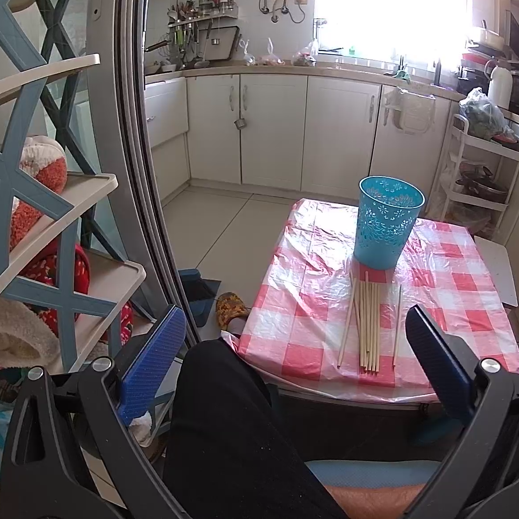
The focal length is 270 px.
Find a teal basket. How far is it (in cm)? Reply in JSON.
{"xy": [393, 215], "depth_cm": 46.0}
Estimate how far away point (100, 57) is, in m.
0.27
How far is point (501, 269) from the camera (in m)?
0.79
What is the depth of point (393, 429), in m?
0.59
